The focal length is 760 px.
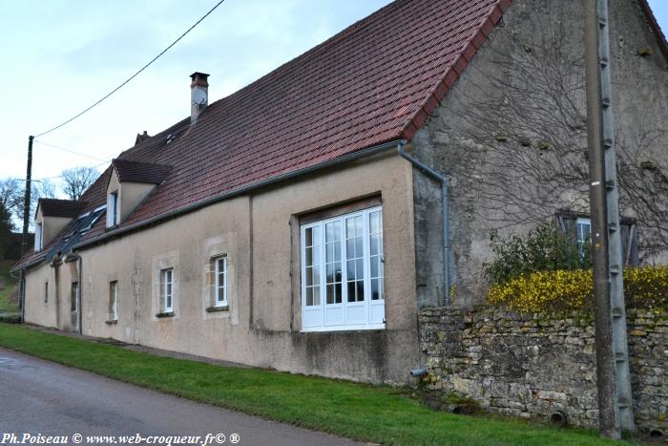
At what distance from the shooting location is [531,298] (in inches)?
398

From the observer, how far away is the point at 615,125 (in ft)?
50.9

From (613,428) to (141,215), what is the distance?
50.3 ft

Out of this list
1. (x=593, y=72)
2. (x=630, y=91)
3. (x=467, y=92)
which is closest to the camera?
(x=593, y=72)

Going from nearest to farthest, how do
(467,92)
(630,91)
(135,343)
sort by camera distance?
(467,92), (630,91), (135,343)

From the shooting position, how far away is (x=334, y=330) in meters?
13.5

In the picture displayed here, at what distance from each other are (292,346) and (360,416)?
16.6 ft

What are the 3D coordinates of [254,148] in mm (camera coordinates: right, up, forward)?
(-1869, 1746, 17875)

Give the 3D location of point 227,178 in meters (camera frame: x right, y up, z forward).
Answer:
(-2.46, 1.04, 17.62)

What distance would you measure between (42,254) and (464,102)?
880 inches

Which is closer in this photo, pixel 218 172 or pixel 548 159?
pixel 548 159

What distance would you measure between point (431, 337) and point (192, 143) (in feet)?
45.1

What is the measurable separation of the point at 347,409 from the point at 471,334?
2149 mm

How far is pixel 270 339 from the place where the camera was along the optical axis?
15.2m

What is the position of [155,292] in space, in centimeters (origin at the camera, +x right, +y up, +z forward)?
(-473, -184, 2014)

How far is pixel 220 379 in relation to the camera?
12.9 metres

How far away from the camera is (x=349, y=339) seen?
13078 millimetres

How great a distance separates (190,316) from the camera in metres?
18.4

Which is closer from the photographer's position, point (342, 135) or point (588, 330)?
point (588, 330)

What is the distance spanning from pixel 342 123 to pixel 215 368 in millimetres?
5313

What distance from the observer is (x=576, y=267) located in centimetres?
1170

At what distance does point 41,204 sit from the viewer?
32125 mm

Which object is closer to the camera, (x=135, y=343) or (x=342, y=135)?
(x=342, y=135)
